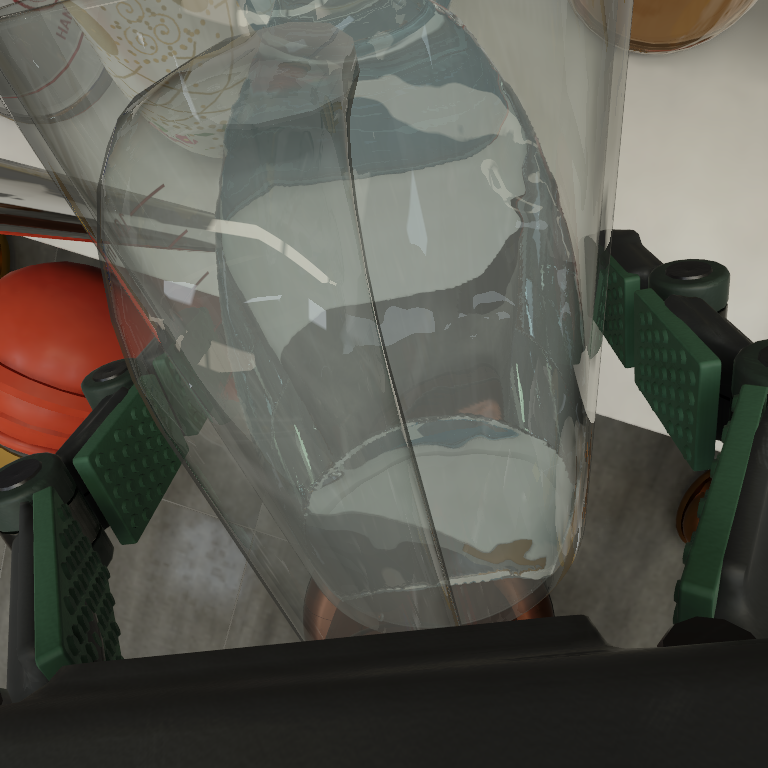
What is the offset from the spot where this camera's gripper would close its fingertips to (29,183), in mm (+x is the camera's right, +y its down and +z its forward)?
(-121, -51, 31)

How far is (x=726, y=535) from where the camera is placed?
71 millimetres

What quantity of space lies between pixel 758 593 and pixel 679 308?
0.065 metres

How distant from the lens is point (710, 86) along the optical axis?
1.430 feet

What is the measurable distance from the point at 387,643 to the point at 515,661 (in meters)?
0.013

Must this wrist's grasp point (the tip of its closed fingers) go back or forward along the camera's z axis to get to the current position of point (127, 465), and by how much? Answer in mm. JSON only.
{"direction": "back", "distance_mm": 38}

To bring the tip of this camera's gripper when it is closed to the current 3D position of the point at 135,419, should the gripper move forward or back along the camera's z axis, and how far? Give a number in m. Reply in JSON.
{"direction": "back", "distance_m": 0.033}

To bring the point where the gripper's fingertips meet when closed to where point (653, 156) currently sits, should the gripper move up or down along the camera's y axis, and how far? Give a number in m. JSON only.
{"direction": "up", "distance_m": 0.153}

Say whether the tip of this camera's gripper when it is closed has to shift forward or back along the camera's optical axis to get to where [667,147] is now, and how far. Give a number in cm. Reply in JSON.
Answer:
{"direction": "forward", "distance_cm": 27.7}

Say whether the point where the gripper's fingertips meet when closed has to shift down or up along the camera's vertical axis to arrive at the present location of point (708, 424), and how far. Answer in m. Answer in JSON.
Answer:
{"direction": "down", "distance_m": 0.023}

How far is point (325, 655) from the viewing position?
2.15 inches

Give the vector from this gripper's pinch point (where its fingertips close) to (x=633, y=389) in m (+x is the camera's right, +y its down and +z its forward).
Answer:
(0.195, 0.020, 0.310)

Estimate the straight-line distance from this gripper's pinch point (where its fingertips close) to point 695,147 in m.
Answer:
0.389

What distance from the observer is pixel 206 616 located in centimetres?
147.4

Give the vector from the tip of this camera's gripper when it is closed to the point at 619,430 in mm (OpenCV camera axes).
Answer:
(495, 114, 1108)

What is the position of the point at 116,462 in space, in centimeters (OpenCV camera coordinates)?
(-5.7, 1.7, 12.8)

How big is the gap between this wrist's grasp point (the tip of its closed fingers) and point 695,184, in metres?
0.384

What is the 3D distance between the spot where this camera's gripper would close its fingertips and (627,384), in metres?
0.364

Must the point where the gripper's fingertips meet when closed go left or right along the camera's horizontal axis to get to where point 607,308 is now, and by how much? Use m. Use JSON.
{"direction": "right", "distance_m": 0.054}

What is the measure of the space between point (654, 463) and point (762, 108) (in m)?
0.970
